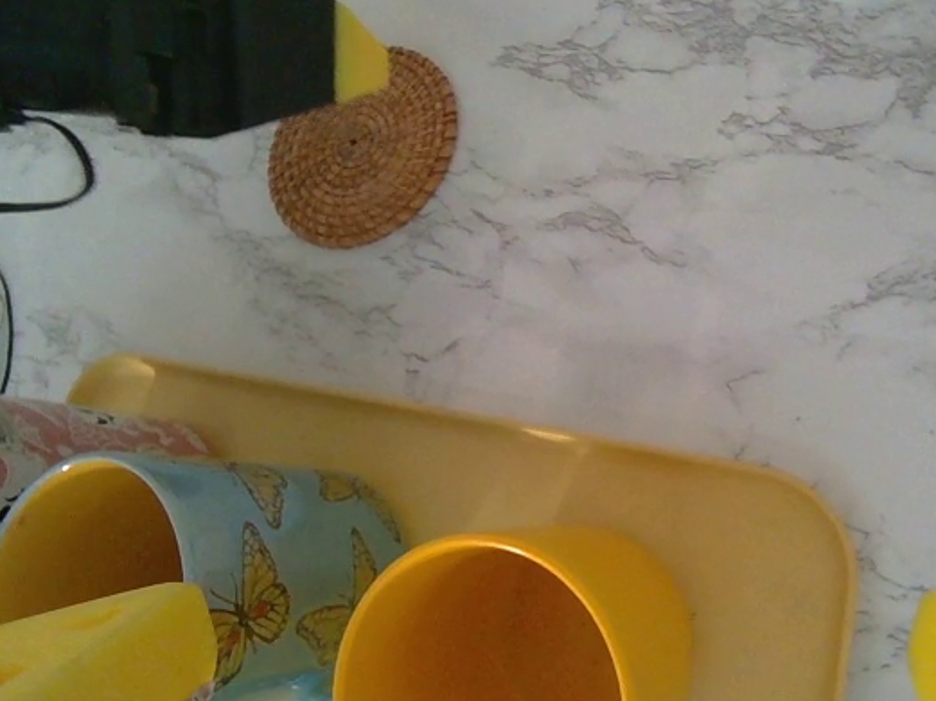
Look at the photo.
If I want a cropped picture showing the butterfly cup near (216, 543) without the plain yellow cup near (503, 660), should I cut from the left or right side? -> Right.
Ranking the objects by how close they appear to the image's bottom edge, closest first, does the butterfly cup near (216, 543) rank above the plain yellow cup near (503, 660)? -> No.
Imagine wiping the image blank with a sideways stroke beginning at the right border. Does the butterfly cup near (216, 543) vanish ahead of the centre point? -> No.
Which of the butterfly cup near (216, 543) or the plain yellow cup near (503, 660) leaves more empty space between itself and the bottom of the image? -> The butterfly cup.
